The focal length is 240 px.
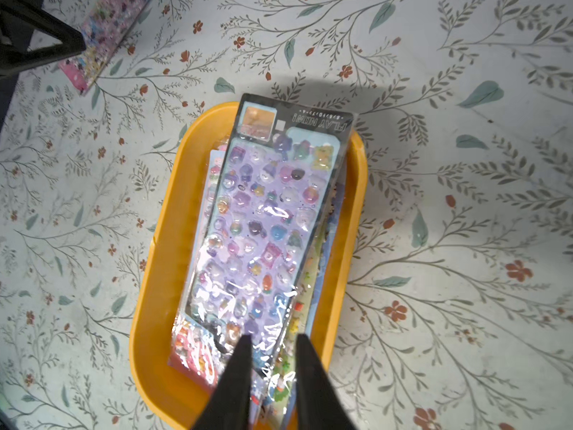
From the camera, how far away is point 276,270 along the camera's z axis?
0.184 m

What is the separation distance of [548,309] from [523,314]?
0.047 feet

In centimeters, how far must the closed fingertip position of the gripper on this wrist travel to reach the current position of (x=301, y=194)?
10.5

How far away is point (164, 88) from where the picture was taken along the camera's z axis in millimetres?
317

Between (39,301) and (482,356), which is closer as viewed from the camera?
(482,356)

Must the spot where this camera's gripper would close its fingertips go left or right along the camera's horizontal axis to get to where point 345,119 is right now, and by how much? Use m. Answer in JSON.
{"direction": "right", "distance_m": 0.044}

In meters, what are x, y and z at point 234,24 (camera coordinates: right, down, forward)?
(-0.066, -0.222, 0.294)

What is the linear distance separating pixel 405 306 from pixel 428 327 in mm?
20

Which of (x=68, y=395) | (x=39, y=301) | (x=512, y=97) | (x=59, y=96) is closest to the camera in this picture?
(x=512, y=97)

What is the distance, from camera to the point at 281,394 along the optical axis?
7.59 inches

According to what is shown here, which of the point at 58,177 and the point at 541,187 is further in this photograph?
the point at 58,177

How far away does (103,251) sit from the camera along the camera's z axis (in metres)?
0.314

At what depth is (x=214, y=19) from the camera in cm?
30.5

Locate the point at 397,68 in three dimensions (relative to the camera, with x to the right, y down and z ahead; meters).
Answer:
(0.104, -0.128, 0.230)

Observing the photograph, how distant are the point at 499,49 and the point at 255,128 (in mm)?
213

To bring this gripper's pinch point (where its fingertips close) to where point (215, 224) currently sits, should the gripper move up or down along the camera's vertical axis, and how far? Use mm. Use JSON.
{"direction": "up", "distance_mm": 41}

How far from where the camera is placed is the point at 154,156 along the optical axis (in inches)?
12.10

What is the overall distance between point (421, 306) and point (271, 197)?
147 millimetres

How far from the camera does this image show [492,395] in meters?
0.182

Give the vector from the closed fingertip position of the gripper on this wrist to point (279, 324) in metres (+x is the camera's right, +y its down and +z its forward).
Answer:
(-0.002, 0.027, 0.086)

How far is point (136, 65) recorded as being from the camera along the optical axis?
0.340 meters

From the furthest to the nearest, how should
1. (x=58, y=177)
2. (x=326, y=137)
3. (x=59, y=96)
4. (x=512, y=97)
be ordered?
(x=59, y=96), (x=58, y=177), (x=512, y=97), (x=326, y=137)

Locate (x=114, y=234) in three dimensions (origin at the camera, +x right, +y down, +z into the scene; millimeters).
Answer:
(-229, 24, 312)

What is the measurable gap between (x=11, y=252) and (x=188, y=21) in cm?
44.2

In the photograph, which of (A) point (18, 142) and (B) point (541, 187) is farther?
(A) point (18, 142)

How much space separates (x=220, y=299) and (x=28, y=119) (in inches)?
20.09

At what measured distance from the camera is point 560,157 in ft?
0.613
